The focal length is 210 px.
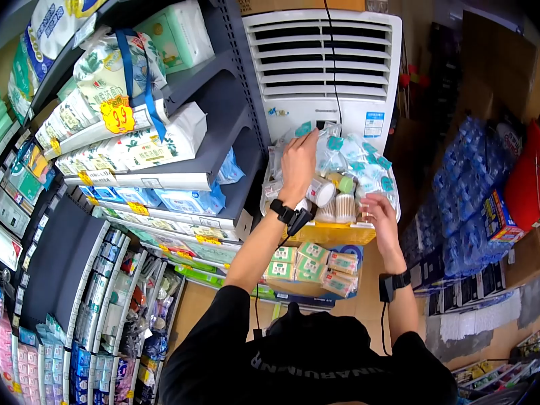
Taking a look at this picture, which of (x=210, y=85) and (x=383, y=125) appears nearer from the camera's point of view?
(x=210, y=85)

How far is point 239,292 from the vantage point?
1.274ft

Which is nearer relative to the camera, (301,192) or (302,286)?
(301,192)

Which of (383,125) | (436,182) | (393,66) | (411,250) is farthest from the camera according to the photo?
(411,250)

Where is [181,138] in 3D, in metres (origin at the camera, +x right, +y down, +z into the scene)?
(-0.175, -0.126, 0.376)

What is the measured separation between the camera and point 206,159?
41.5 cm

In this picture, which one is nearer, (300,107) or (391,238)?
(391,238)

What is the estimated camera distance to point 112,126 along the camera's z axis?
0.300 metres

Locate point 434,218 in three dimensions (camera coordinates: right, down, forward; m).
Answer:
(1.046, 0.100, 1.016)

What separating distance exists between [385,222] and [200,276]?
1309 mm

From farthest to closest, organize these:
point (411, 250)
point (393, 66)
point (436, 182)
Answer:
point (411, 250) > point (436, 182) > point (393, 66)

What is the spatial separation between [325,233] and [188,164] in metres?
0.607

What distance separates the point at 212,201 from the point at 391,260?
1.521 feet

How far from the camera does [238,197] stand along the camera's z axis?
578 mm

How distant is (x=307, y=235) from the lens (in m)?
0.820

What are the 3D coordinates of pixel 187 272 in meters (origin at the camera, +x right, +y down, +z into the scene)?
(-0.637, 0.546, 1.474)

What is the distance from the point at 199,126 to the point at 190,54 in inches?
6.62

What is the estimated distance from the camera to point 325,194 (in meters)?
0.571

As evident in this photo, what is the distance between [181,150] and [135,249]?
1.278 meters

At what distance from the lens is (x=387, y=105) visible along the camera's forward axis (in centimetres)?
53.2

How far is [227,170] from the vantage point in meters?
0.572

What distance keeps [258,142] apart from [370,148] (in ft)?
1.156

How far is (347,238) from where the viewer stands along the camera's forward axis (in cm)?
77.5
